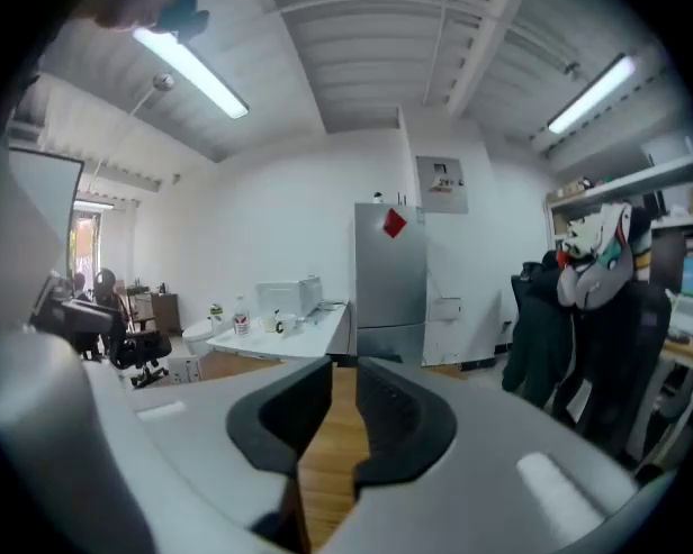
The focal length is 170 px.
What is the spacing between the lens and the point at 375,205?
1091 millimetres

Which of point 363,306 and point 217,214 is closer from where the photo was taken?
point 363,306

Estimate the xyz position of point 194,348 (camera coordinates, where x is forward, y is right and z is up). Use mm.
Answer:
(1381, -1646, -782)

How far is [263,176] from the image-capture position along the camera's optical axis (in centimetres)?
175.0

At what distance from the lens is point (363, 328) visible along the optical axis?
113.4cm

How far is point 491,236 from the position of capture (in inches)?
54.03

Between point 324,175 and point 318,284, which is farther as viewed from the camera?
point 324,175

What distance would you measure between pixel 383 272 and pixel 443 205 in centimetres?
97.3

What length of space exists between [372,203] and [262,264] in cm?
138.4

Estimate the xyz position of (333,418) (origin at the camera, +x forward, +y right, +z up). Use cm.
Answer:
(34.5, -3.1, -34.8)

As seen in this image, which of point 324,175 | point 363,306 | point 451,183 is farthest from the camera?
point 324,175

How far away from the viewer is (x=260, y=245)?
179.7 centimetres

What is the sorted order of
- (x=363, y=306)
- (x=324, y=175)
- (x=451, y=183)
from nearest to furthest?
(x=363, y=306), (x=451, y=183), (x=324, y=175)

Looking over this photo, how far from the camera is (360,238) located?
1097 millimetres

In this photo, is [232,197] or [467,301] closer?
[467,301]

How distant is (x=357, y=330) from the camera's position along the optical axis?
1131mm

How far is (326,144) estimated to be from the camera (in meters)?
1.650

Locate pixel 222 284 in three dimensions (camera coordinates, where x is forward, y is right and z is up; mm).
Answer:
(1896, -1600, -102)

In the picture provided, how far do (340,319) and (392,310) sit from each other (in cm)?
36.4

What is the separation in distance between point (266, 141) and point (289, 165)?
620 millimetres

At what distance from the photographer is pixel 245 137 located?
1.654 meters

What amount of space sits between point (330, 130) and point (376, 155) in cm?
66.9

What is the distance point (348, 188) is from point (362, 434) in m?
1.859
